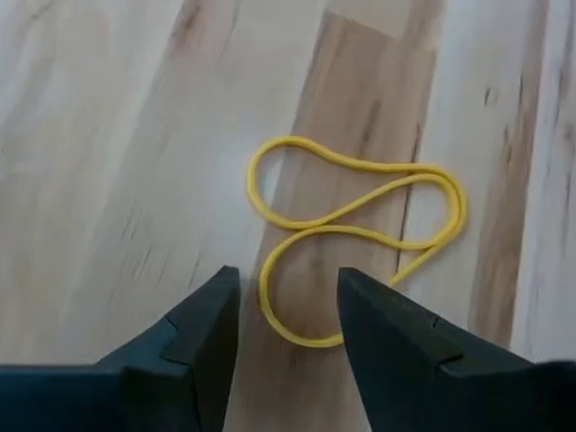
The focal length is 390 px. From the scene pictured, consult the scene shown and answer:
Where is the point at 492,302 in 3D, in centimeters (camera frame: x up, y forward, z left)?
(-2.6, 12.2, -6.1)

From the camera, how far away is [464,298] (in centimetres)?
12.0

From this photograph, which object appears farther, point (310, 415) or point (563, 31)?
point (563, 31)

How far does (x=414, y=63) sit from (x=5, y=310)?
0.132 m

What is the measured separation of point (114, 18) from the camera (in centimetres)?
10.0

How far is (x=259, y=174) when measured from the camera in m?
0.107

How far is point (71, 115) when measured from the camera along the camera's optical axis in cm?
9.4

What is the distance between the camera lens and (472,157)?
128mm

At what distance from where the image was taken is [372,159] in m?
0.117

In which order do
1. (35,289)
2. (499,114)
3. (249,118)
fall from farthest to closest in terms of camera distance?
(499,114) → (249,118) → (35,289)

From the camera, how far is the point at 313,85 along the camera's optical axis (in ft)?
0.376

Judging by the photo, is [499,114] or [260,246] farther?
[499,114]

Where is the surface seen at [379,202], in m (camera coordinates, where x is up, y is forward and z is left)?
(0.004, 0.116, -0.026)

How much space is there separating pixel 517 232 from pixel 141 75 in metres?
0.122

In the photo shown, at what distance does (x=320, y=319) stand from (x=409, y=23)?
0.096m

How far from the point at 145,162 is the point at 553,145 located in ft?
0.434

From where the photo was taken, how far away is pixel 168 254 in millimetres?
96

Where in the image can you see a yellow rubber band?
[359, 222]
